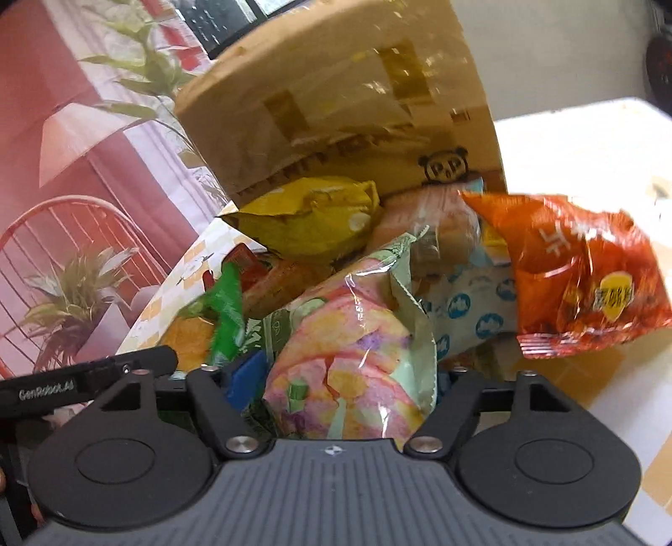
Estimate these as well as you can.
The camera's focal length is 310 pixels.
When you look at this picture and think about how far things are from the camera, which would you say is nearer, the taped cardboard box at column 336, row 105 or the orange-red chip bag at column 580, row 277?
orange-red chip bag
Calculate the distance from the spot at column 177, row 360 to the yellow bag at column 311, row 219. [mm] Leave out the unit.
139
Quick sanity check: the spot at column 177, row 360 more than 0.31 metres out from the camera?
No
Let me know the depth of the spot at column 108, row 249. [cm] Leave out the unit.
48.9
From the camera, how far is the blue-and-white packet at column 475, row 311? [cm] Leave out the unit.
17.8
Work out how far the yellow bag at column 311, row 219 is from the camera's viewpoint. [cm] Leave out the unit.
23.3
